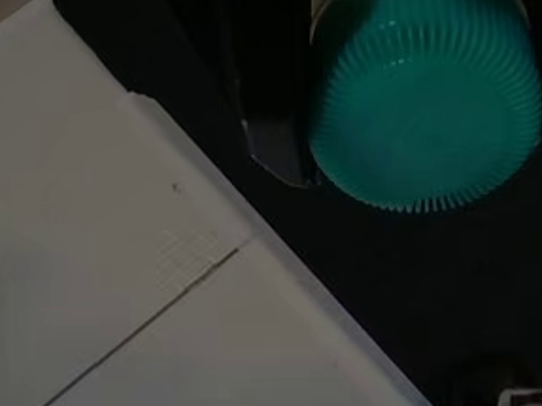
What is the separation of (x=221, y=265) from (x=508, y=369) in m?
0.241

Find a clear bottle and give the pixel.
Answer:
(422, 33)

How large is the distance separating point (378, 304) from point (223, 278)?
0.126 m

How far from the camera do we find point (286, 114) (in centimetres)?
8.3

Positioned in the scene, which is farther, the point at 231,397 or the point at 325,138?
the point at 231,397

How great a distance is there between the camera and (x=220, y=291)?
1.972 ft

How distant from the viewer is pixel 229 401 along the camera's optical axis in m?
0.562

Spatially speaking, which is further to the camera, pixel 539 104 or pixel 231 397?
pixel 231 397

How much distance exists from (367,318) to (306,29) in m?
0.525

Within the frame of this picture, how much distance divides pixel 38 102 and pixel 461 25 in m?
0.638

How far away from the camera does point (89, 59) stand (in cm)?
69.2

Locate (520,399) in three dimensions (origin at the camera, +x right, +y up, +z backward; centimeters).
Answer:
(12.1, -9.5, -34.7)

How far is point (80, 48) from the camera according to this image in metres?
0.698

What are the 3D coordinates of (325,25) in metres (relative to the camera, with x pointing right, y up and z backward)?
(0.006, 0.020, -0.086)

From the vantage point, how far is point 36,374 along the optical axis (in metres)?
0.575

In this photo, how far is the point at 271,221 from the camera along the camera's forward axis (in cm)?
62.5

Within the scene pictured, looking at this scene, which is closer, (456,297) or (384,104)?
(384,104)

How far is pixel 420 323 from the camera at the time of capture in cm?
57.9
